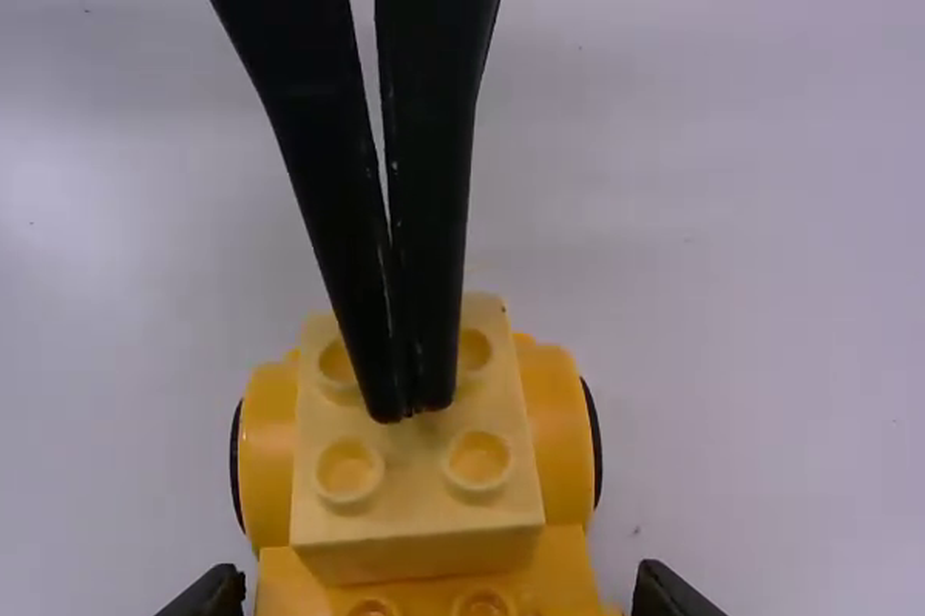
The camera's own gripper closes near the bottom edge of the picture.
Wrist-cam up/down from the tool axis toward the pale yellow block near <408, 508> - up
the yellow car near <570, 579> sideways distance from gripper - 0.7 in right
